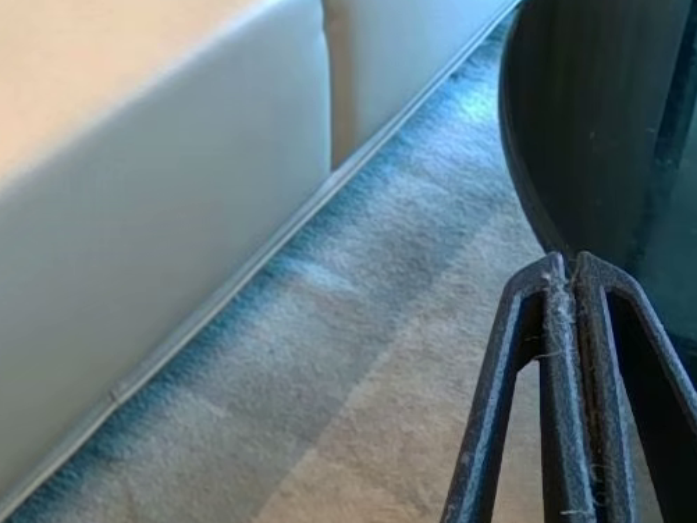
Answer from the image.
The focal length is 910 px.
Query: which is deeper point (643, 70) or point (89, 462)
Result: point (89, 462)
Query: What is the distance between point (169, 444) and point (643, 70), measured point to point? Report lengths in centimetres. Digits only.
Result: 62.9
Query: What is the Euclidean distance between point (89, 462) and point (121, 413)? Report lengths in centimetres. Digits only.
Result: 6.8
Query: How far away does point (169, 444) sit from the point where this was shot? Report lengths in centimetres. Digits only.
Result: 101.0
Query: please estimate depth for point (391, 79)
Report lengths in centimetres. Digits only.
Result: 113.4
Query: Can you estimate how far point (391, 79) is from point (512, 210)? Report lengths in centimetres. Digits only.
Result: 26.7
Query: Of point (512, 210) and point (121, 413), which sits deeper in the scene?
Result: point (512, 210)
